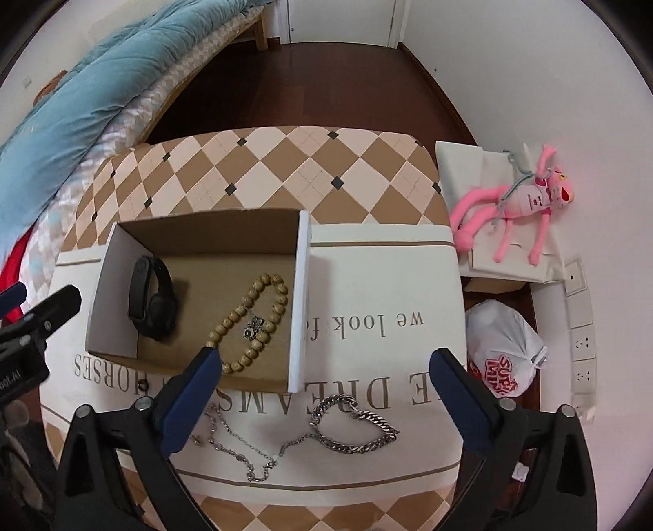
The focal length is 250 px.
| depth at the cloth at x=388, y=286 (cm) | 23 |
| nearer item, the spot at pixel x=361, y=118 vs the spot at pixel x=156, y=230 | spot at pixel x=156, y=230 |
| the spot at pixel x=472, y=244 or the spot at pixel x=447, y=332 nearer camera | spot at pixel x=447, y=332 |
